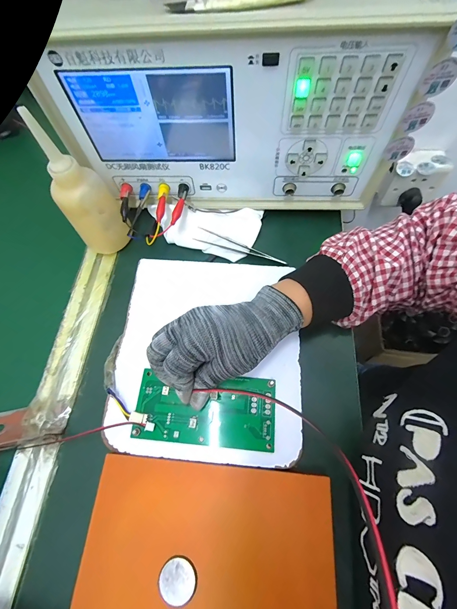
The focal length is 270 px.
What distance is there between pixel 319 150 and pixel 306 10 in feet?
0.363

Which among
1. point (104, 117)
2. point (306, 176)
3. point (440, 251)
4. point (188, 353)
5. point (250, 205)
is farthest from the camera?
point (250, 205)

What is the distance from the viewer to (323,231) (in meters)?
0.370

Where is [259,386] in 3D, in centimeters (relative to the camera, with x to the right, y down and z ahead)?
(3.1, 8.2, 27.2)

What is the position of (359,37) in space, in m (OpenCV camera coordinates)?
(0.100, -0.204, 0.207)

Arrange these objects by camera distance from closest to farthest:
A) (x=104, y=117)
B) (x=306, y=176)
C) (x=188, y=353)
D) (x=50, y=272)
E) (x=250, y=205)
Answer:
(x=188, y=353) → (x=104, y=117) → (x=306, y=176) → (x=250, y=205) → (x=50, y=272)

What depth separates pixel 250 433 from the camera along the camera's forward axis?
255 millimetres

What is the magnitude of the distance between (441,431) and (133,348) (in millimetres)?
277

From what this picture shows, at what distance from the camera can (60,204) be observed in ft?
0.965

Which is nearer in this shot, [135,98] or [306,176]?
[135,98]

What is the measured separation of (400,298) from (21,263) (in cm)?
56.4

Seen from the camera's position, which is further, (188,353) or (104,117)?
(104,117)

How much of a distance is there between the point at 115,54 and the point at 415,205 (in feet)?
1.660

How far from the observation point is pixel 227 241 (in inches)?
13.73

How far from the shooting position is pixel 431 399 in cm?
19.8

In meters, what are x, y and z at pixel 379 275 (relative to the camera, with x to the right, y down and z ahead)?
(0.146, -0.028, 0.262)

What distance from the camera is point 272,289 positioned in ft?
0.878

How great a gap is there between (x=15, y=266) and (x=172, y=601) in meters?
0.495

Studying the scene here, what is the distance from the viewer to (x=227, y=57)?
22.4cm

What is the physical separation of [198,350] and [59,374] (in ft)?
0.605

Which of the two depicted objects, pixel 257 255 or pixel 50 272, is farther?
pixel 50 272

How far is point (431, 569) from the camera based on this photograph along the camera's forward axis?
0.518 ft

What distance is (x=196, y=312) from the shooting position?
236mm
